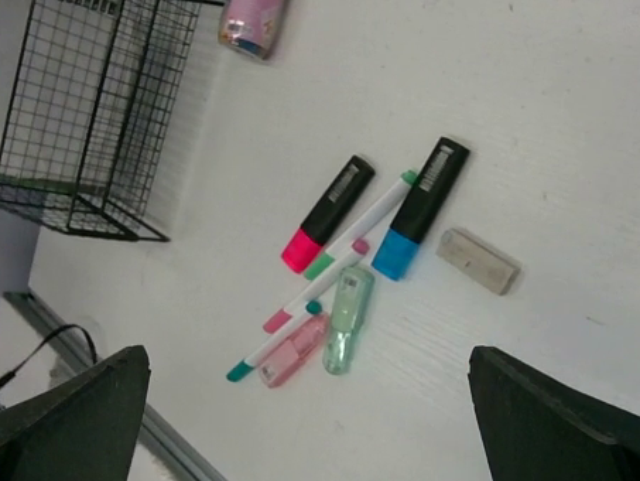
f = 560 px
Moving the small grey block at (462, 248) toward the bottle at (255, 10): is that a move to the left or to the right in this view?
Answer: left
Is the small grey block at (462, 248) less than 1 cm wide?
Answer: No.
The bottle is the goal: which vertical direction on screen gets the small grey block at (462, 248) there?
Answer: up
